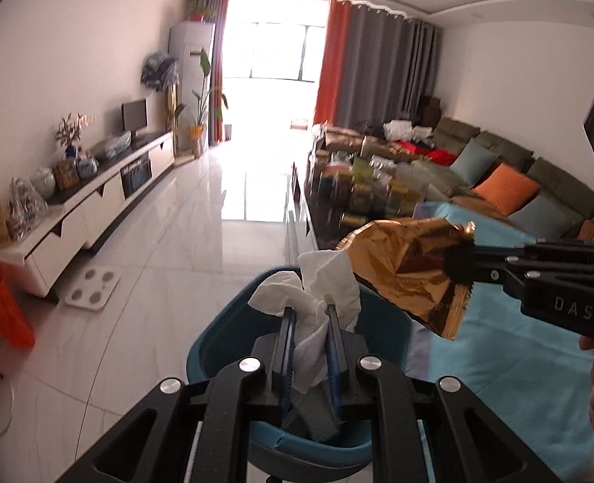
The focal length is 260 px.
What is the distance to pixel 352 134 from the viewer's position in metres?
2.58

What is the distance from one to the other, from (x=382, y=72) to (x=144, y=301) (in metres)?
3.70

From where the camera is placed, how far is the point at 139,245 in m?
1.39

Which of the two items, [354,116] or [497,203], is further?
[354,116]

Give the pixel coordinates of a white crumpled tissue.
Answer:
[327, 287]

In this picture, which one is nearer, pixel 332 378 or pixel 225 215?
pixel 332 378

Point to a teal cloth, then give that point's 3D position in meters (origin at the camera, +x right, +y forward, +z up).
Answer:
[496,355], at (0.177, 0.164, -0.101)

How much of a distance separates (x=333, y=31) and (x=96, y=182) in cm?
322.8

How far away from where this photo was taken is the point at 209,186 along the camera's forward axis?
86.72 inches

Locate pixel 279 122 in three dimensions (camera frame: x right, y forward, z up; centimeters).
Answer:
(-30.5, 395.6, 195.8)

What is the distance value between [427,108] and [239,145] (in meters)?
2.66

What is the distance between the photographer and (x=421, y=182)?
3.411ft

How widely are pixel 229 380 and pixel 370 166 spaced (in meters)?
1.20

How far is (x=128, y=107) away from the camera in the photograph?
1730 millimetres

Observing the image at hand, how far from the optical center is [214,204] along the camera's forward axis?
192.5 cm

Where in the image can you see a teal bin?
(221, 338)

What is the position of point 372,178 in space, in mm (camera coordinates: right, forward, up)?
(336, 1105, 282)

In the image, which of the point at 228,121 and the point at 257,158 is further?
the point at 228,121

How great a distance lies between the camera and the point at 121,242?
1.39 meters

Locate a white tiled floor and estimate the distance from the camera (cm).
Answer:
(170, 270), 124.9 cm

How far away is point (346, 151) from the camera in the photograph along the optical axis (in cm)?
213.8
